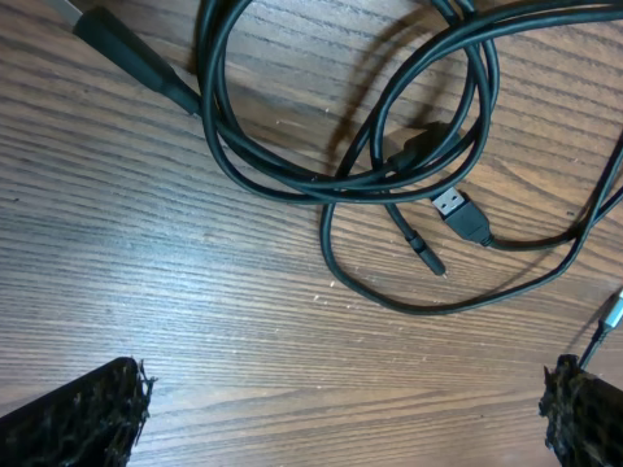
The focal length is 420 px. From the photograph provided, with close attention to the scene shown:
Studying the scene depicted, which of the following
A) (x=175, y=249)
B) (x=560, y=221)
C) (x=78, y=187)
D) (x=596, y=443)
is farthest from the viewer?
(x=560, y=221)

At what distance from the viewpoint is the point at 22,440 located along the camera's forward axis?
0.067 meters

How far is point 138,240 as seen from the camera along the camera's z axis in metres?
0.175

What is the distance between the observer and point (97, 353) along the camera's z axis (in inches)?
7.94

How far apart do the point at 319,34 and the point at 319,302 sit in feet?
0.412

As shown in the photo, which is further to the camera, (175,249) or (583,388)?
(175,249)

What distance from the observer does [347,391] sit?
0.263 metres

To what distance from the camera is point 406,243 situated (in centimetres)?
20.7

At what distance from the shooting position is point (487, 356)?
280mm

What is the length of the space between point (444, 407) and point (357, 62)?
0.257 metres

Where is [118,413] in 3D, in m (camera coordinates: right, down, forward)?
(-0.040, 0.037, 0.090)

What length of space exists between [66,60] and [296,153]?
79 mm

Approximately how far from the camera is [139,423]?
0.100 m

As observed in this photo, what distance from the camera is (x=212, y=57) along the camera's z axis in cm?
13.0

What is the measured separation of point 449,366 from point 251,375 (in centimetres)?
13.3

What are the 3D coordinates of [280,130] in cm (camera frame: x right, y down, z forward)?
(-1.1, -3.9, 16.2)

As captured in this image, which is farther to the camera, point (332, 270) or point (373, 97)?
point (332, 270)

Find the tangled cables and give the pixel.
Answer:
[456,212]
